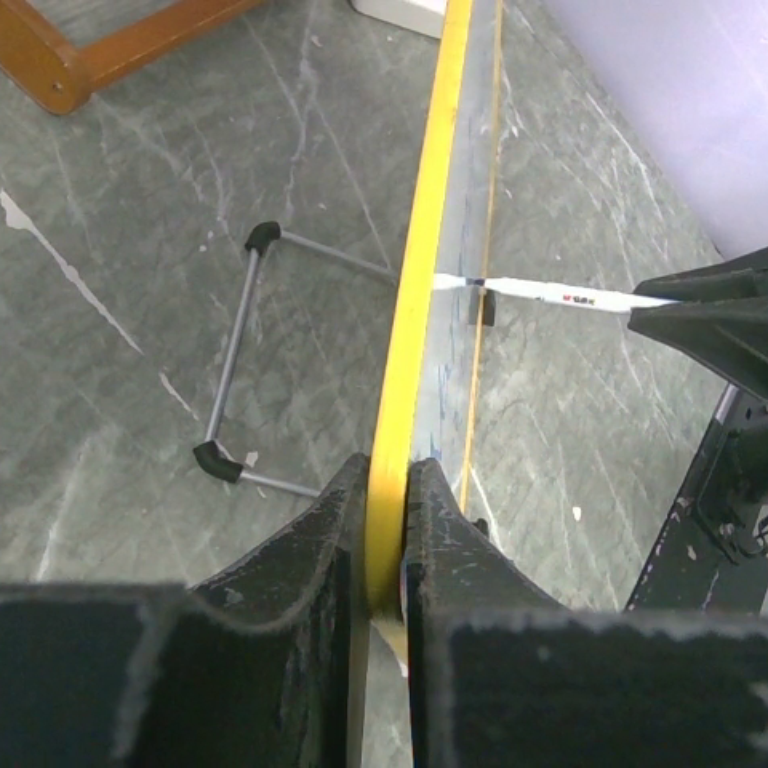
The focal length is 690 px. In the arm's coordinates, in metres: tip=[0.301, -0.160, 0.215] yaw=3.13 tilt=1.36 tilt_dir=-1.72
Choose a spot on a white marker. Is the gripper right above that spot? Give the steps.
White marker: pixel (615, 303)
Going straight down, the gripper lands at: (142, 586)
Error right in the picture ≈ 0.157 m
Error up in the picture ≈ 0.128 m
Picture right, in the arm's axes = (cos(yaw), sin(yaw)) = (cos(3.13), sin(3.13)) = (-1.000, 0.012)
Picture up, in the arm's axes = (-sin(yaw), cos(yaw)) = (-0.012, -1.000)
Move = error right × picture right + error up × picture up = 0.157 × (-1.000, 0.012) + 0.128 × (-0.012, -1.000) = (-0.159, -0.126) m
New position = tip + move = (0.301, -0.160) + (-0.159, -0.126) = (0.142, -0.286) m
Length of the move = √((-0.159)² + (-0.126)²) = 0.203 m
Lined up (within 0.02 m)? 0.203 ≥ 0.02, so no
